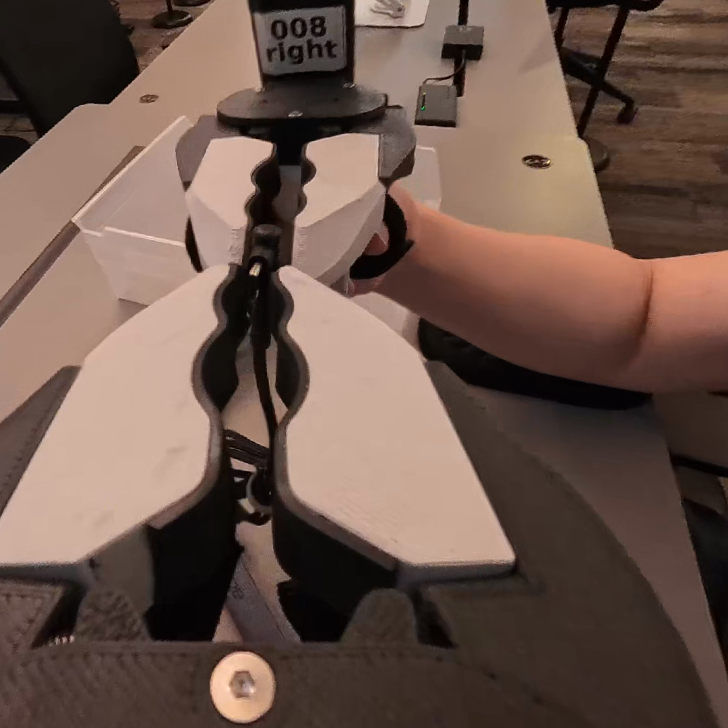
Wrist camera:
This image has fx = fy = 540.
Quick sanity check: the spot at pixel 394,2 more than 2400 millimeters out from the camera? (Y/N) N
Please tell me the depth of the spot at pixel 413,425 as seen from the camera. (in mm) ~87 millimeters
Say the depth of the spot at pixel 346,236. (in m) ~0.159 meters
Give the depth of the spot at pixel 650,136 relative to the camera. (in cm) ~221.8 centimeters
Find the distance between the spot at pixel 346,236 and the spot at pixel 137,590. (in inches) ~4.6 inches
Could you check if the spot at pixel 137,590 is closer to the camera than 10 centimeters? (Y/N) Y
